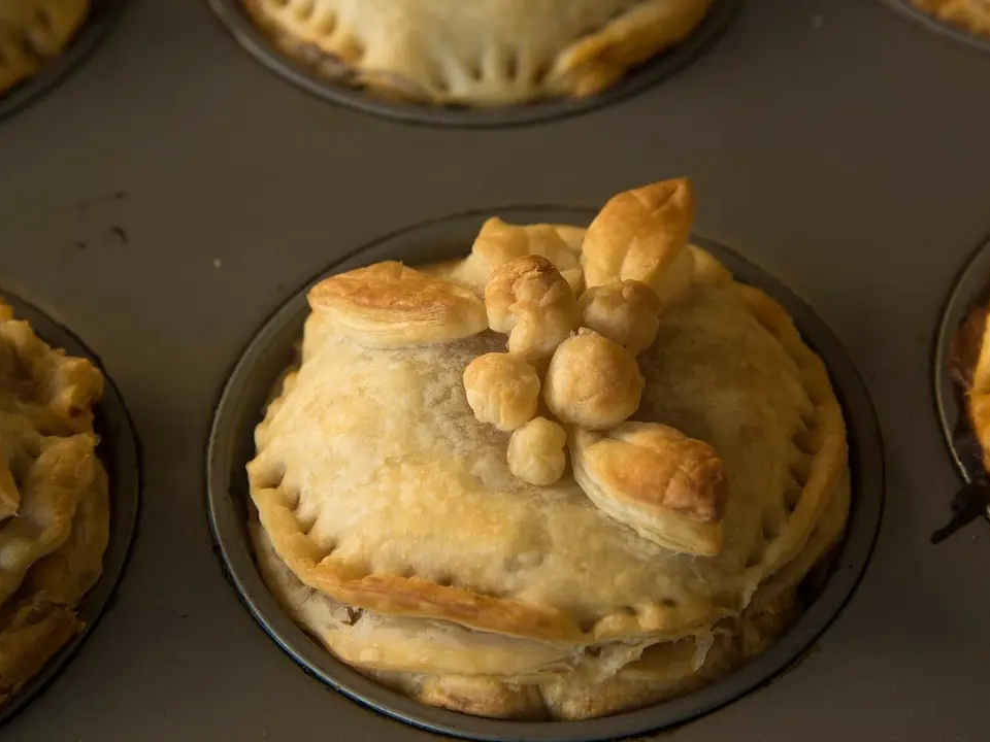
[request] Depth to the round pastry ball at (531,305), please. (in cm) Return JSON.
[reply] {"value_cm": 24.7}
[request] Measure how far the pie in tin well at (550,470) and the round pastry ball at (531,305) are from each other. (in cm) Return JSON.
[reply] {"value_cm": 2.3}
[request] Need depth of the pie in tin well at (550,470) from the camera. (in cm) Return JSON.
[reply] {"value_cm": 24.5}
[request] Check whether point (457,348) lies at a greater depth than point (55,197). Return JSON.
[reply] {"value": false}
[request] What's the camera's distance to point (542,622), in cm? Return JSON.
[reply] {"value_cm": 24.1}
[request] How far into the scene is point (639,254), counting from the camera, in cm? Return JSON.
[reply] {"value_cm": 26.4}
